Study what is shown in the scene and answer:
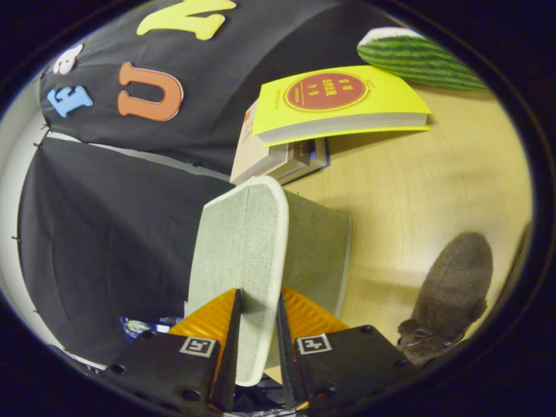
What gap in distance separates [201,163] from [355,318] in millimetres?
1013

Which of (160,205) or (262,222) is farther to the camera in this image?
(160,205)

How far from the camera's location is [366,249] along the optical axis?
0.236 m

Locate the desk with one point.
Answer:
(429, 179)

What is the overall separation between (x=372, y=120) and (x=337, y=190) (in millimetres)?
150

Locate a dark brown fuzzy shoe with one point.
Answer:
[449,295]

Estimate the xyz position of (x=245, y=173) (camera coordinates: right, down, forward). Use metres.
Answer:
(-0.062, -0.079, 0.357)

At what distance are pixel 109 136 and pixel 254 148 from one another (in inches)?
38.18

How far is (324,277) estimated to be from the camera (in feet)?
0.647

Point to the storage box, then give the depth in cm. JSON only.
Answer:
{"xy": [319, 255], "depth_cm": 19.4}

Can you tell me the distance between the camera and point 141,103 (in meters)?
0.466

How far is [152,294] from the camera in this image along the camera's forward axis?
34.35 inches

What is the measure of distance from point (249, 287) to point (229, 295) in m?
0.017

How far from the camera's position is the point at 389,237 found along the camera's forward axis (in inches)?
8.37

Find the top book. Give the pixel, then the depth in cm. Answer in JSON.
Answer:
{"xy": [339, 101], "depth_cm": 21.1}

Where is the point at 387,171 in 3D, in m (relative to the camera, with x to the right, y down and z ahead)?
(0.162, -0.061, 0.235)

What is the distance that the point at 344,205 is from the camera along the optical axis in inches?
11.35

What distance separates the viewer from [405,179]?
0.684 feet

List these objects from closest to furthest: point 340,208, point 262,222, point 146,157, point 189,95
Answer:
point 262,222 < point 340,208 < point 189,95 < point 146,157

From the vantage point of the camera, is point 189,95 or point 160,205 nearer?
point 189,95

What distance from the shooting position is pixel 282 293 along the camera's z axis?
4.66 inches
